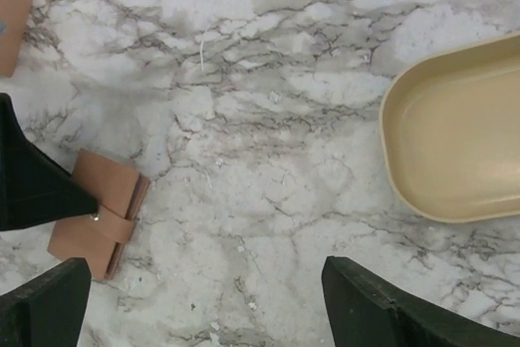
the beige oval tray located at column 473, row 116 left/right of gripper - Right
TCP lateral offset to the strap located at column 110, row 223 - Left: 9.4 cm
